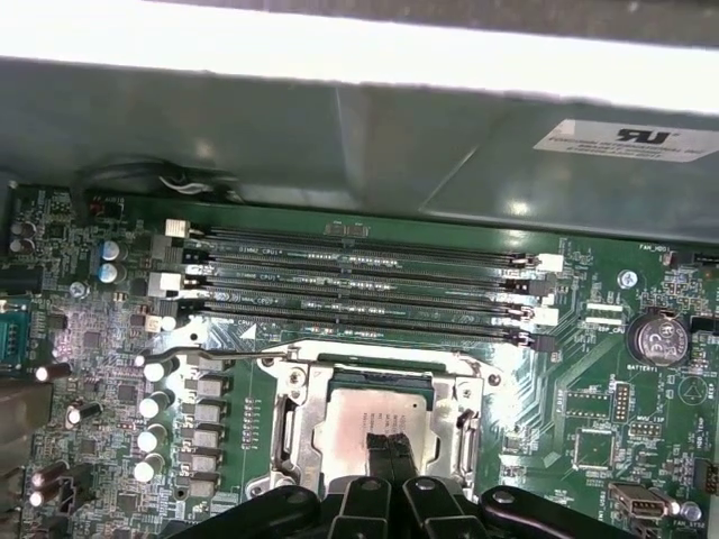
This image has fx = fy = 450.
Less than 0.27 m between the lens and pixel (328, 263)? yep
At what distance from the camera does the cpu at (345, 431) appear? 0.18 m
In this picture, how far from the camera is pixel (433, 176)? 0.12 m
